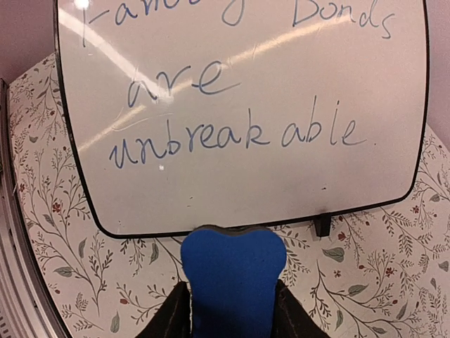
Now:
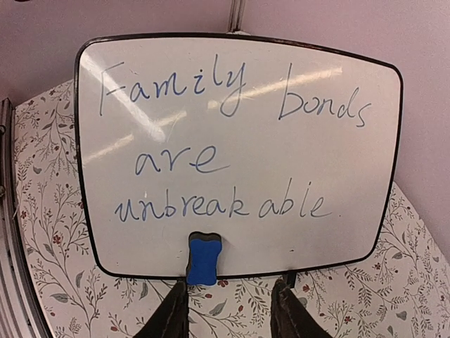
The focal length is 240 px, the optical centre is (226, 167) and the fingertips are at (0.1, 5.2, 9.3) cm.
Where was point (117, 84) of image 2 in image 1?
[99, 10]
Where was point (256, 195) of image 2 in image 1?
[276, 118]
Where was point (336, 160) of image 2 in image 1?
[365, 76]
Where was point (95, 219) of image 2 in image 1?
[89, 170]
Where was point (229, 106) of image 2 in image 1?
[232, 14]
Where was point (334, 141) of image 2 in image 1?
[360, 53]
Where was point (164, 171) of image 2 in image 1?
[161, 98]
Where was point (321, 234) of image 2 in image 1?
[356, 166]
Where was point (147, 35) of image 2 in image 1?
out of view
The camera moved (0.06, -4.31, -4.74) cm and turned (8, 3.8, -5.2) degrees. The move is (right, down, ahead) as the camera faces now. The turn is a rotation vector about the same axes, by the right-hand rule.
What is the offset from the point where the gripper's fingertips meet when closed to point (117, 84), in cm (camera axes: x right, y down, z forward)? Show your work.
In image 1: (99, 10)
Lens distortion: too large to triangulate
Depth ≈ 22.4 cm
Right of the camera ≈ -11.4 cm
Down from the camera ≈ -8.7 cm
Offset = (right, down, depth) - fingertips = (-11.4, -8.7, 22.4) - (0.1, 5.2, 9.3) = (-11.5, -13.9, 13.1) cm
Between the fingers? no
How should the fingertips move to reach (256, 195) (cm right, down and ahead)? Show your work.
In image 1: (276, 118)
Lens distortion: small
Without the rotation = (276, 118) rotated by (-8, -3.8, 5.2) degrees = (261, 156)
Disparity in y = 156 - 195 = -39 px
Pixels from centre = 156 - 167 = -11 px
Depth = (focal length · move down - pixels from centre · move ahead) / disparity = (240 · (-4.31) - (-11) · (-4.74)) / (-39) = (-1034.4 - 52.14) / (-39) = -1086.54 / (-39) = 27.9 cm
Right of the camera = (x - centre x) · depth / focal length = (256 - 226) · 27.9 / 240 = 3.5 cm
Down from the camera = (y - centre y) · depth / focal length = (195 - 167) · 27.9 / 240 = 3.3 cm
Offset = (right, down, depth) - fingertips = (3.5, 3.3, 27.9) - (0.1, 5.2, 9.3) = (3.4, -1.9, 18.6) cm
Between the fingers? no
